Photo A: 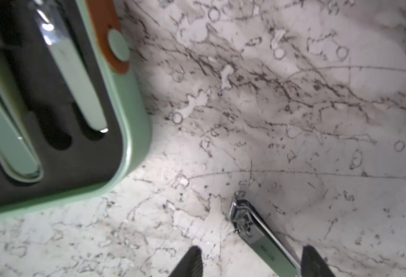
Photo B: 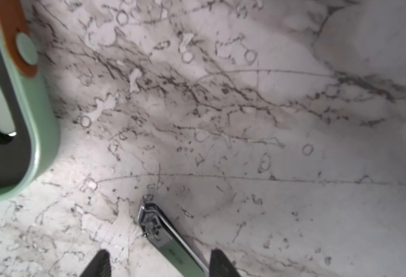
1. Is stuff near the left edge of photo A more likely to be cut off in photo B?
yes
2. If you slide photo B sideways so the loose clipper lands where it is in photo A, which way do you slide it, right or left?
right
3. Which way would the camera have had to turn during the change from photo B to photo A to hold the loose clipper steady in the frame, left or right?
right
